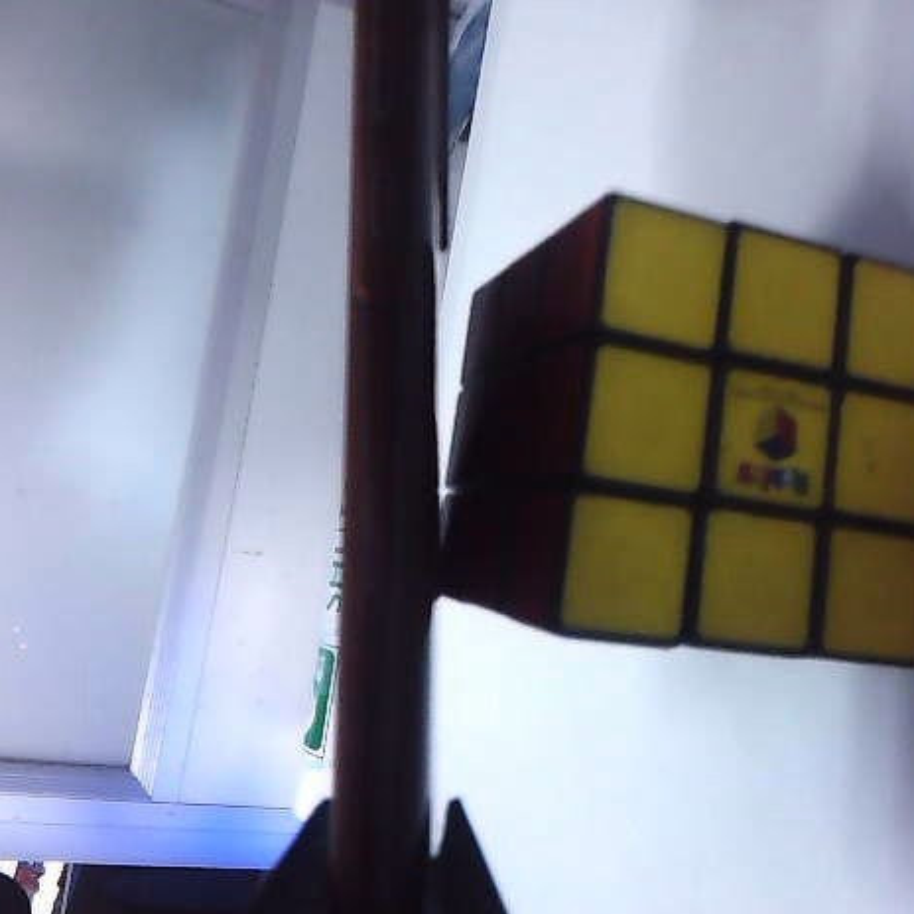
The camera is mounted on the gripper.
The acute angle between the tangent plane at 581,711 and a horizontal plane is 0 deg.
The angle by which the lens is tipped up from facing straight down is 74 deg.
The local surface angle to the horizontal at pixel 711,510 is 90 deg.
